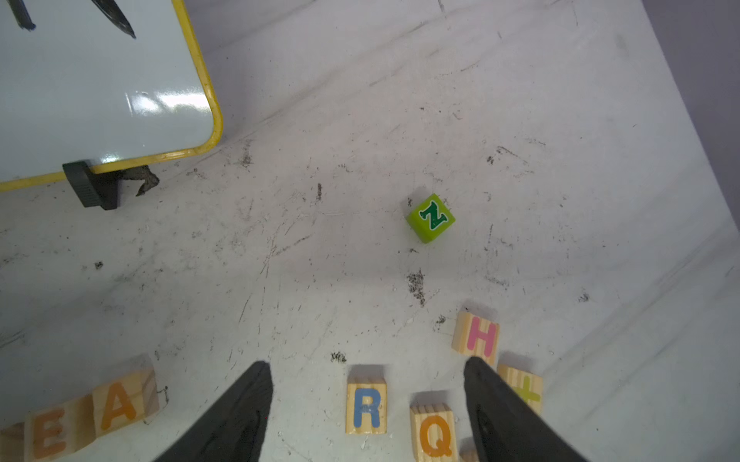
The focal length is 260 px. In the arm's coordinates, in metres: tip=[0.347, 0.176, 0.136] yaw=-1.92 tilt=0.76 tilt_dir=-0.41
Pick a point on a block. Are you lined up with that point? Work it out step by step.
Block: pixel (430, 218)
Spot straight below the gripper: (358, 338)
Gap right in the picture ≈ 0.060 m
Gap up in the picture ≈ 0.091 m
Picture right, in the arm's axes = (cos(yaw), sin(yaw)) = (cos(-1.92), sin(-1.92)) = (-0.342, -0.940)
Picture up, in the arm's axes = (-sin(yaw), cos(yaw)) = (0.940, -0.342)
Move = gap right * picture right + gap up * picture up = 0.060 * (-0.342, -0.940) + 0.091 * (0.940, -0.342) = (0.065, -0.088) m
Goal = tip + move = (0.347, 0.176) + (0.065, -0.088) = (0.412, 0.088) m
Distance to move = sqrt(0.065^2 + (-0.088)^2) = 0.109 m
Lined up (within 0.02 m)? 0.109 >= 0.02, so no
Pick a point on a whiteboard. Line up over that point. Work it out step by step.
Whiteboard: pixel (104, 98)
Spot straight below the gripper: (358, 338)
Gap right in the picture ≈ -0.182 m
Gap up in the picture ≈ 0.151 m
Picture right, in the arm's axes = (cos(yaw), sin(yaw)) = (cos(-1.92), sin(-1.92)) = (-0.342, -0.940)
Picture up, in the arm's axes = (-sin(yaw), cos(yaw)) = (0.940, -0.342)
Move = gap right * picture right + gap up * picture up = -0.182 * (-0.342, -0.940) + 0.151 * (0.940, -0.342) = (0.204, 0.119) m
Goal = tip + move = (0.347, 0.176) + (0.204, 0.119) = (0.551, 0.295) m
Distance to move = sqrt(0.204^2 + 0.119^2) = 0.236 m
Lined up already (within 0.02 m)? 0.236 >= 0.02, so no
